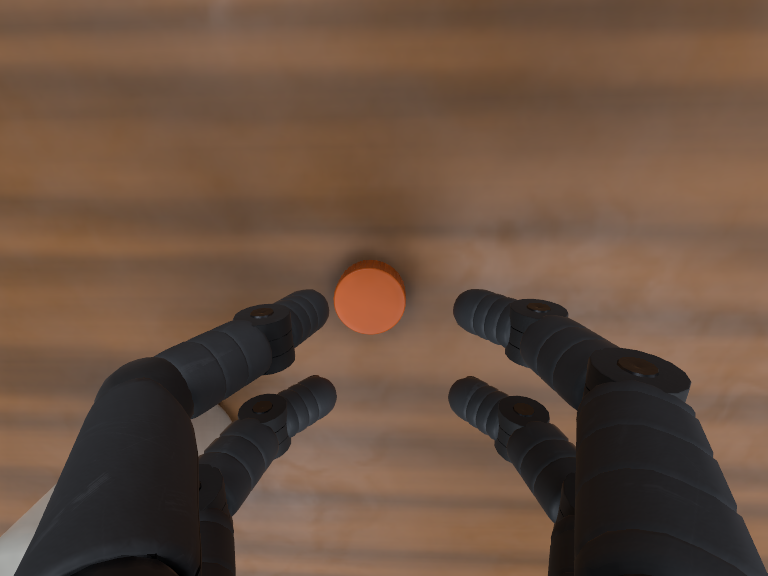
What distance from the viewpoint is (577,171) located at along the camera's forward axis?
0.17 meters

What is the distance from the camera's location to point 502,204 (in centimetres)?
18.0

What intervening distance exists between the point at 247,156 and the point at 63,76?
9.0cm

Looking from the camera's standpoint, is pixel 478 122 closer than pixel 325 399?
No

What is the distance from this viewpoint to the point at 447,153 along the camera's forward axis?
0.567 ft

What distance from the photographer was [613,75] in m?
0.16

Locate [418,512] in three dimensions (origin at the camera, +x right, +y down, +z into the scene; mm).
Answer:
(25, 162, 255)

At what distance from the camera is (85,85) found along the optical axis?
6.60 inches

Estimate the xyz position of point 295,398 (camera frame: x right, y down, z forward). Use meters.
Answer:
(-0.032, 0.040, 0.126)

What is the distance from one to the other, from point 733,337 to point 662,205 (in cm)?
9.4

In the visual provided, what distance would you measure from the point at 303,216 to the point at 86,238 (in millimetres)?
121

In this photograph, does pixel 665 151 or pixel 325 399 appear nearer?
pixel 325 399

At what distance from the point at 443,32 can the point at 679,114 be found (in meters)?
0.12

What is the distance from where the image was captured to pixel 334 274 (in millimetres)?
196

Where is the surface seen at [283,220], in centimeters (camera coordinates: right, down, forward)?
(-5.3, -3.6, 18.6)

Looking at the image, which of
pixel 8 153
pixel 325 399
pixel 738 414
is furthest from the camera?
pixel 738 414

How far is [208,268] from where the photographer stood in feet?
0.65

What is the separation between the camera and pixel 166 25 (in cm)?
15.8

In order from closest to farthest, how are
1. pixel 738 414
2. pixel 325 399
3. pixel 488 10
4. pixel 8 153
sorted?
pixel 325 399 < pixel 488 10 < pixel 8 153 < pixel 738 414

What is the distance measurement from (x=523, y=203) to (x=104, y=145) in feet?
0.70

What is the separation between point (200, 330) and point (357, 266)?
4.16 inches

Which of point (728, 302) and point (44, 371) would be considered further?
point (44, 371)

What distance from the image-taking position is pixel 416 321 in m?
0.20
